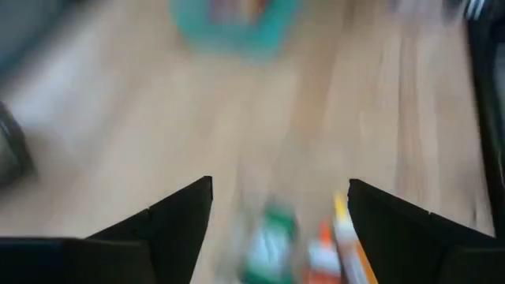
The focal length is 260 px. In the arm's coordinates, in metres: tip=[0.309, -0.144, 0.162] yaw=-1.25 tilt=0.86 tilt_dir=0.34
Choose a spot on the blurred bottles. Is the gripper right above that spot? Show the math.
Blurred bottles: at (268, 237)
Where the gripper would land: (270, 245)
Error right in the picture ≈ -0.001 m
Error up in the picture ≈ 0.009 m
Picture right, in the arm's axes = (cos(yaw), sin(yaw)) = (cos(-1.25), sin(-1.25)) = (0.315, -0.949)
Picture up, in the arm's axes = (-sin(yaw), cos(yaw)) = (0.949, 0.315)
Move = error right × picture right + error up × picture up = -0.001 × (0.315, -0.949) + 0.009 × (0.949, 0.315) = (0.008, 0.004) m
Goal = tip + move = (0.309, -0.144) + (0.008, 0.004) = (0.317, -0.140) m
Distance to move = √(0.008² + 0.004²) = 0.009 m
Lined up (within 0.02 m)? 0.009 < 0.02, so yes
